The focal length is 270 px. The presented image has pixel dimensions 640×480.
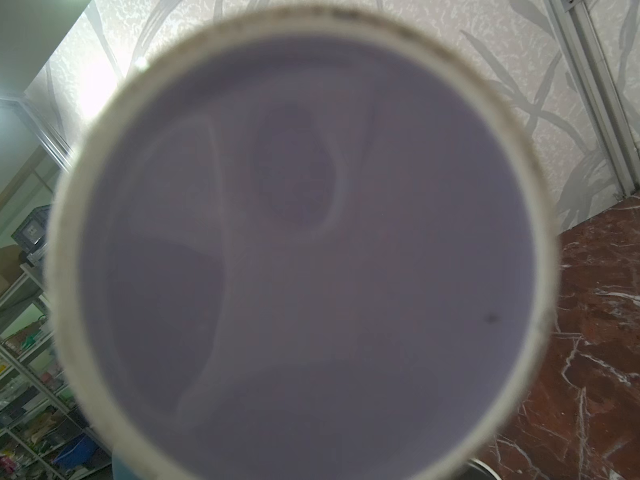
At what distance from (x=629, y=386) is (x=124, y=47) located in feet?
3.275

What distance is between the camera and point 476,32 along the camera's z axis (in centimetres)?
53.2

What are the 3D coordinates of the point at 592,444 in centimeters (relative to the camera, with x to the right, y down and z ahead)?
(28.8, 20.2, 29.2)

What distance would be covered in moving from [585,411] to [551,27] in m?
0.603

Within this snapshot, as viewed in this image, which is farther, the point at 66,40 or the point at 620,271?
the point at 66,40

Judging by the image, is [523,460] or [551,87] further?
[551,87]

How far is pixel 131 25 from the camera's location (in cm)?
57.6

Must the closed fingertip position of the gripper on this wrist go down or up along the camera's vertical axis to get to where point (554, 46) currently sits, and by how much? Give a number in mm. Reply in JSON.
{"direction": "up", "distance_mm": 394}

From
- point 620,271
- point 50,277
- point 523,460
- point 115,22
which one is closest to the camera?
point 50,277

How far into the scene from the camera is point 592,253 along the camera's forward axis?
483 millimetres

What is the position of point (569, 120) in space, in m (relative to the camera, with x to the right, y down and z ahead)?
(0.502, -0.226, 0.560)

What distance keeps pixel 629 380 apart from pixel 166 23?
0.929 meters

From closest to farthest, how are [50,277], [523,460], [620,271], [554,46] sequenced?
[50,277], [523,460], [620,271], [554,46]

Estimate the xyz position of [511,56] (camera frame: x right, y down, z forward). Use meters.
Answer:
(0.371, -0.335, 0.538)

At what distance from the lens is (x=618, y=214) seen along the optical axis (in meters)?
0.516

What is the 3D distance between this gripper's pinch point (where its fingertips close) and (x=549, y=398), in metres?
0.410

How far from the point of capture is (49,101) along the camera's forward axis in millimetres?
640

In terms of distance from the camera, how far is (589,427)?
0.304m

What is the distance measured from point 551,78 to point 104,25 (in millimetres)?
934

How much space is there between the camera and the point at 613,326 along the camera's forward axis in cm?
37.1

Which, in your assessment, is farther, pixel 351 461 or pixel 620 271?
pixel 620 271

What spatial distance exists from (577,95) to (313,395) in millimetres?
763

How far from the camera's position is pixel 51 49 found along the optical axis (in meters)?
0.596

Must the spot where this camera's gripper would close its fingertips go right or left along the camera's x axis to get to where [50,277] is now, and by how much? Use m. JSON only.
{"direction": "left", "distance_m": 0.044}

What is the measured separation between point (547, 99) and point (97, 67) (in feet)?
3.177

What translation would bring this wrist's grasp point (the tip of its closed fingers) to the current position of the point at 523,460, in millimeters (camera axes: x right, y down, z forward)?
(236, 185, 219)

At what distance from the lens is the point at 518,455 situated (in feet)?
1.052
